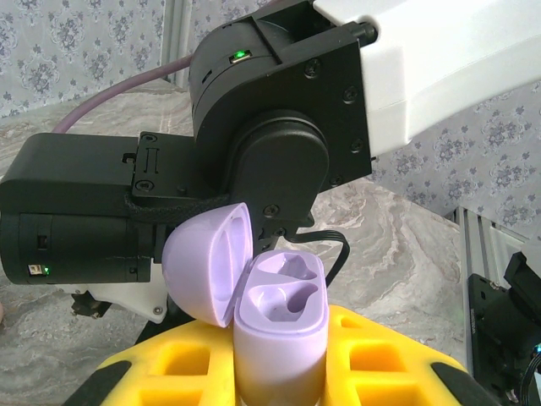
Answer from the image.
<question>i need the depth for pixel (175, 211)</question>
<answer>12.2 centimeters</answer>
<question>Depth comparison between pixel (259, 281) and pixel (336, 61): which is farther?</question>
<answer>pixel (336, 61)</answer>
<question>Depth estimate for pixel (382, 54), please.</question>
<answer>10.4 centimeters</answer>
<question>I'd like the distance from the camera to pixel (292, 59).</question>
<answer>9.8 centimeters</answer>
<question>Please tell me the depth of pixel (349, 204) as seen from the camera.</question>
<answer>57.3 centimeters</answer>
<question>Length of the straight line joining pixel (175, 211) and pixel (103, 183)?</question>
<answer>3.0 centimeters</answer>
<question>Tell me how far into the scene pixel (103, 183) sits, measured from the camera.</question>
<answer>12.5 centimeters</answer>
